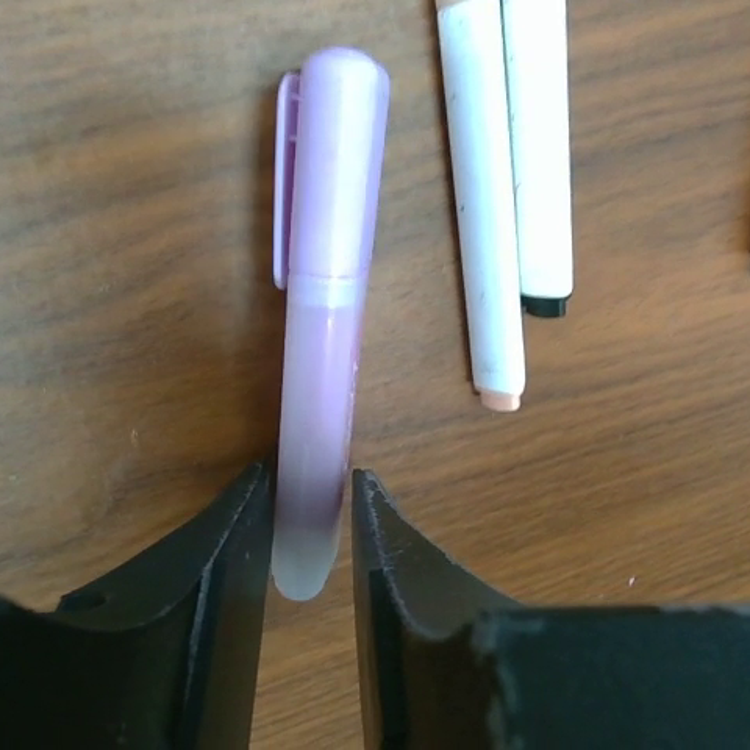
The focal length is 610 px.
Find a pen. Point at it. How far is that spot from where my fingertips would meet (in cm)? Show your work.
Where the fingertips would meet: pixel (310, 480), depth ~ 14.8 cm
Pen: pixel (332, 113), depth ~ 10.6 cm
Forward = object depth - fingertip depth = 10.6 - 14.8 = -4.2 cm
Right of the fingertips ~ 0.6 cm
Down from the fingertips ~ -7.1 cm
Total distance = sqrt(forward**2 + right**2 + down**2) = sqrt((-4.2)**2 + 0.6**2 + (-7.1)**2) = 8.3 cm
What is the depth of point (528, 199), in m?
0.140
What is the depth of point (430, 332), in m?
0.151
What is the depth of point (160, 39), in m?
0.112
